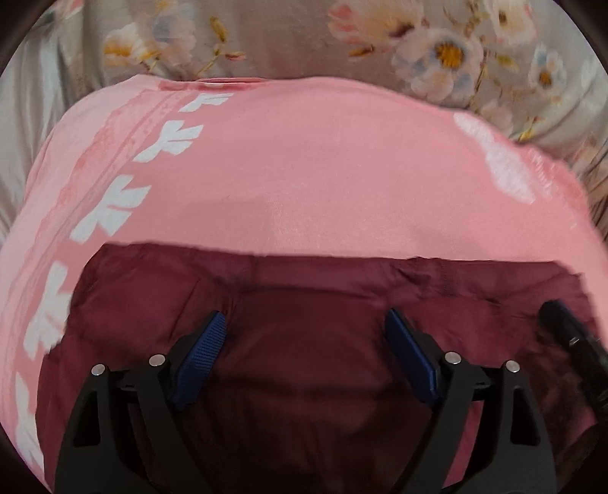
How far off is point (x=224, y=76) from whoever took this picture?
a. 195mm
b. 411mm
b. 411mm

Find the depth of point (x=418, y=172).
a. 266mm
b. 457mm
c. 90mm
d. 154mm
a. 266mm

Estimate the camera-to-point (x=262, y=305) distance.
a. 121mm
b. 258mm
a. 121mm

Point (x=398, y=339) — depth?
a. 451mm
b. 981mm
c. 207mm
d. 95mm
d. 95mm

